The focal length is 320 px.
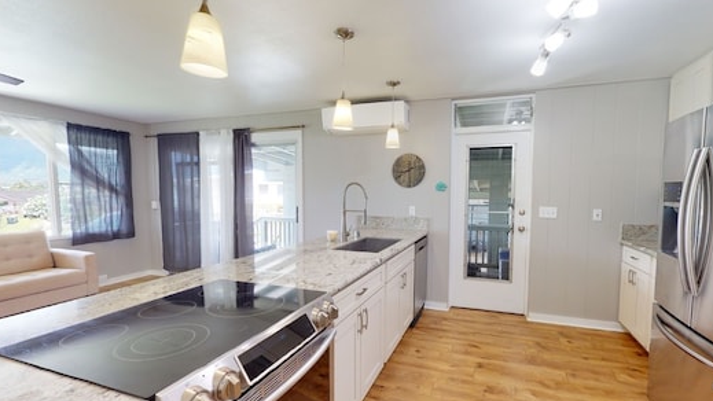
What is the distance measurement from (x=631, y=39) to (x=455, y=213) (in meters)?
2.09

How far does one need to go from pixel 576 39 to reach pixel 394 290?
223 cm

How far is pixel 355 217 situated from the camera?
159 inches

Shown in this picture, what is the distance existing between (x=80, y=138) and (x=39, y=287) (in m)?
2.24

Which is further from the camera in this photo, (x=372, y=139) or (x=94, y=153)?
(x=94, y=153)

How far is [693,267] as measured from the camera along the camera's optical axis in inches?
55.0

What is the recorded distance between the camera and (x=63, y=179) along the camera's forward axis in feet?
15.0

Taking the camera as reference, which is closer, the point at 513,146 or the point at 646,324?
the point at 646,324

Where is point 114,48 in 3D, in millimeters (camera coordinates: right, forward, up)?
(-1825, 2680, 1152)

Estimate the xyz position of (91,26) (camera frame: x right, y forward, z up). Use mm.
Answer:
(-1736, 2342, 1144)

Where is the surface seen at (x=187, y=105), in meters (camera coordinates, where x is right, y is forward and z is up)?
(-2.07, 4.26, 1.18)

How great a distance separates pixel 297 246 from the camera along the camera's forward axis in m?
2.64

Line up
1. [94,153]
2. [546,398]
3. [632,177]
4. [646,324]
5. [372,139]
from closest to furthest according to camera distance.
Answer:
[546,398]
[646,324]
[632,177]
[372,139]
[94,153]

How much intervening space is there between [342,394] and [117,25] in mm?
2725

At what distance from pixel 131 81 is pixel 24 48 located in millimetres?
781

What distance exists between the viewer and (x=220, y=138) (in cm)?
479

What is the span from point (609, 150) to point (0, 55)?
530 centimetres

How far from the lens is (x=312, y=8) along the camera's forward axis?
198 cm

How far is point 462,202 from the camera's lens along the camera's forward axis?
3.58 m

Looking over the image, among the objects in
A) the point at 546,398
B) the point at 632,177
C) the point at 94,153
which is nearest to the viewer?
the point at 546,398

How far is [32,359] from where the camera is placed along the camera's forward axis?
3.03ft

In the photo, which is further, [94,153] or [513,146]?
[94,153]

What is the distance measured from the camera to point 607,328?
2.93m
